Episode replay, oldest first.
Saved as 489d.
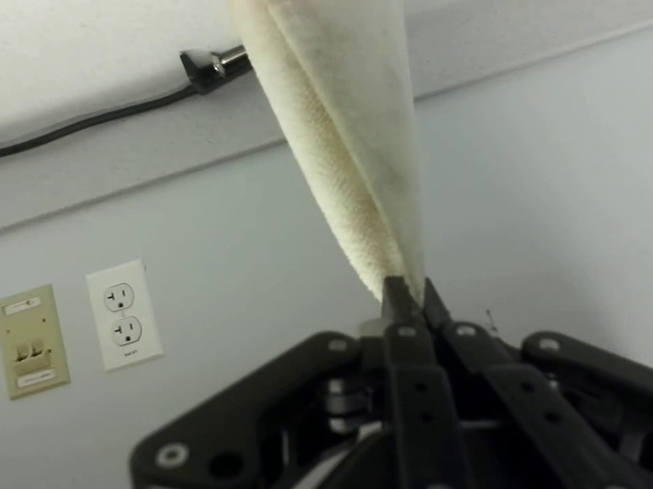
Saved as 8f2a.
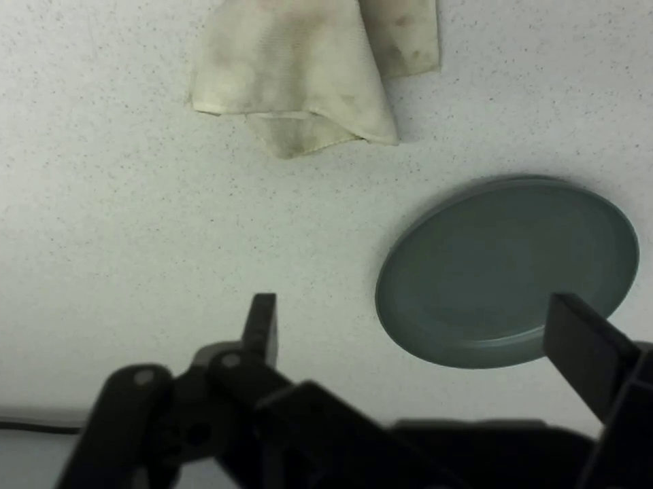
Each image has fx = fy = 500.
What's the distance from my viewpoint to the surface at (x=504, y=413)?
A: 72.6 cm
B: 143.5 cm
A
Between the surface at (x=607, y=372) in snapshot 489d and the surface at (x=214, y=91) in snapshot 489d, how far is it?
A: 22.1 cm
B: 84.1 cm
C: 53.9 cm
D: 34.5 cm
C
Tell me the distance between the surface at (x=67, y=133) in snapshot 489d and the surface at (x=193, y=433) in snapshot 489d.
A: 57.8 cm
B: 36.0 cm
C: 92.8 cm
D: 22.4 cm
A
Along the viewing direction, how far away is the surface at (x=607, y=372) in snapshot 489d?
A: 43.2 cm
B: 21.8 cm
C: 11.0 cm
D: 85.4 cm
C
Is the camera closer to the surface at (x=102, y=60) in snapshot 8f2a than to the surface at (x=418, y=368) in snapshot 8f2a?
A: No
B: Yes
B
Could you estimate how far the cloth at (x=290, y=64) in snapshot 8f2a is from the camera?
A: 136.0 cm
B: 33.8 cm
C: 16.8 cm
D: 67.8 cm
B
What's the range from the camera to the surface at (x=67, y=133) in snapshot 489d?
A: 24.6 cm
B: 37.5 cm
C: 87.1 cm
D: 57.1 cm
D
